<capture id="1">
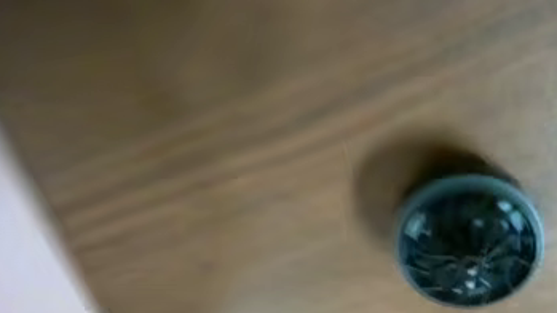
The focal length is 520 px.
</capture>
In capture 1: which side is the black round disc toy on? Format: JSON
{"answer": "right"}
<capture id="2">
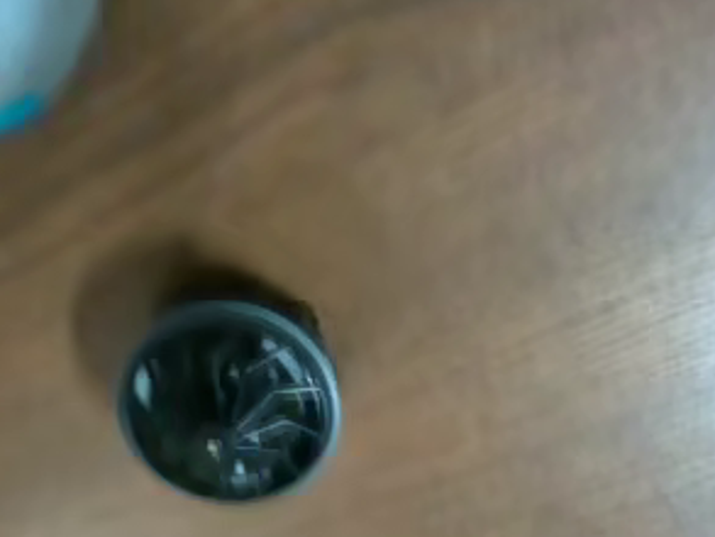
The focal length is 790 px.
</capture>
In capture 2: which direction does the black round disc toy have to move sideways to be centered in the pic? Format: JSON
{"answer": "right"}
